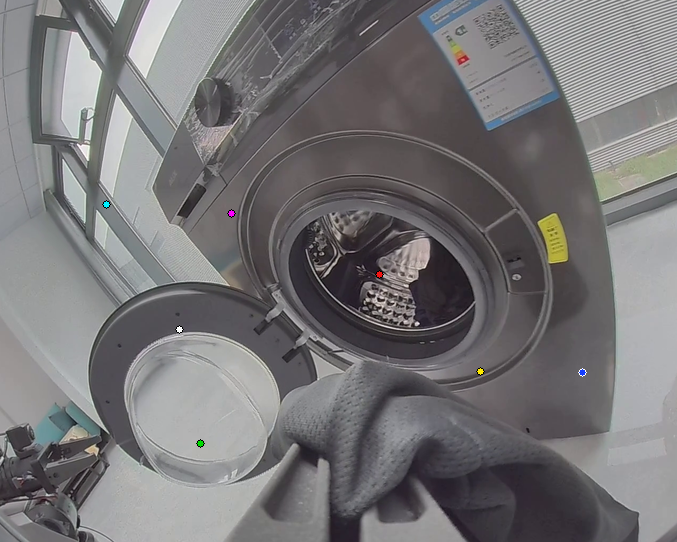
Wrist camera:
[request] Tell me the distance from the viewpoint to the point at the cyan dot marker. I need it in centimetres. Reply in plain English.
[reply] The camera is 216.6 cm from the point at the cyan dot marker.
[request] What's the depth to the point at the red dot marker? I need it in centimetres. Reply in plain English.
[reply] Roughly 74.5 cm from the viewpoint.
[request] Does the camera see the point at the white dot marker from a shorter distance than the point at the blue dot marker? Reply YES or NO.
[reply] NO
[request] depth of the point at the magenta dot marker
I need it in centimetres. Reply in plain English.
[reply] 40.2 cm or so.
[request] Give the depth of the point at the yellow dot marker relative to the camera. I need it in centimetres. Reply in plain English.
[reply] Approximately 39.0 cm.
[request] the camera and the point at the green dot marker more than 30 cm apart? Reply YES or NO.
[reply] YES
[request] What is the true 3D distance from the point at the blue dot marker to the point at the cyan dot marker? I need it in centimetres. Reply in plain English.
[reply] Just about 332.5 cm.
